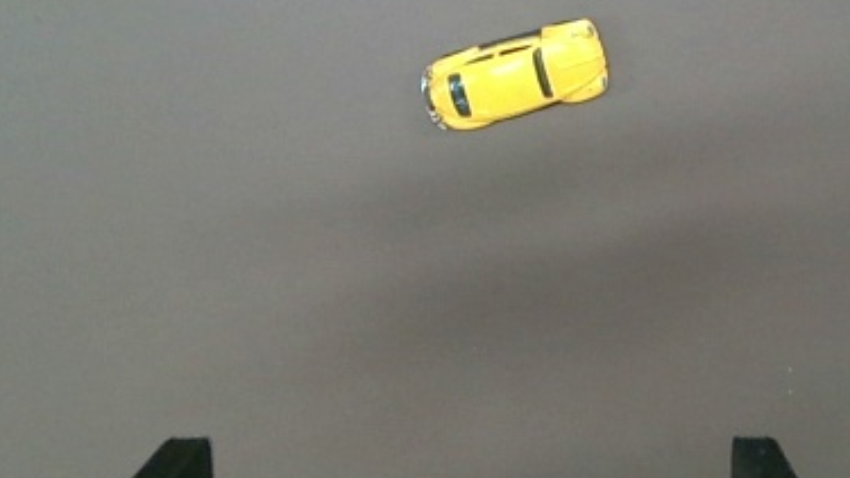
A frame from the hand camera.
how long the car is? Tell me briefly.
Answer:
Roughly 11.0 centimeters.
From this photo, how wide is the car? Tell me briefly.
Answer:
4.6 centimeters
